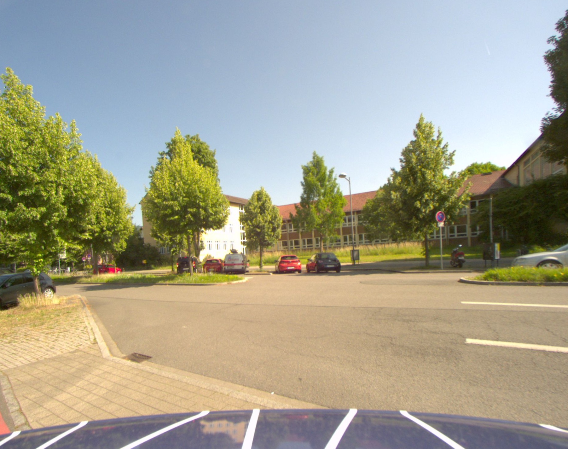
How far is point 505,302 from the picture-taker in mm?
7497

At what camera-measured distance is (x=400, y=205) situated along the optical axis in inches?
659

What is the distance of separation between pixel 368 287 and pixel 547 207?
2384 cm

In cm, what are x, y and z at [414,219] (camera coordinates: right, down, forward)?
(703, -13, 1676)

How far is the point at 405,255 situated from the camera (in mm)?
29890

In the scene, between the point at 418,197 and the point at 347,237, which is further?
the point at 347,237

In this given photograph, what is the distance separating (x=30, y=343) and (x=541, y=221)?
33.9 metres

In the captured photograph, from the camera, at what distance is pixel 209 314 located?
26.6 feet

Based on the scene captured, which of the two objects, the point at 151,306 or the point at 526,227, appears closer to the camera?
the point at 151,306

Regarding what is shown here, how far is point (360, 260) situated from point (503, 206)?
43.9 ft

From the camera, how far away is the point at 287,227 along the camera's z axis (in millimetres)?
61571

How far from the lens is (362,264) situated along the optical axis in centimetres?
2557

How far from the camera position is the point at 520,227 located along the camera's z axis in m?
27.6

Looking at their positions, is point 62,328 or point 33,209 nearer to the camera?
point 62,328

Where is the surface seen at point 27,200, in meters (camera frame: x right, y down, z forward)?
(-8.99, -0.84, 9.43)

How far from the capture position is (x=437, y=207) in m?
17.2

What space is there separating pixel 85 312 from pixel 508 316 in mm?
11933

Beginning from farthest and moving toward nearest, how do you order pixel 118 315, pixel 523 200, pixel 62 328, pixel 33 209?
pixel 523 200, pixel 33 209, pixel 118 315, pixel 62 328

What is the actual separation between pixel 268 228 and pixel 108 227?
12143 mm

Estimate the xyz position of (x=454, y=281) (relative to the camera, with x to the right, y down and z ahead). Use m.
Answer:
(6.59, 2.28, 11.71)

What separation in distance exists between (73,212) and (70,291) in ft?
29.8

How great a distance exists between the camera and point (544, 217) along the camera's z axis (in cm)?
2515

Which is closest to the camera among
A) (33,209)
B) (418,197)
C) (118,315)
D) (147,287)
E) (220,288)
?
(118,315)
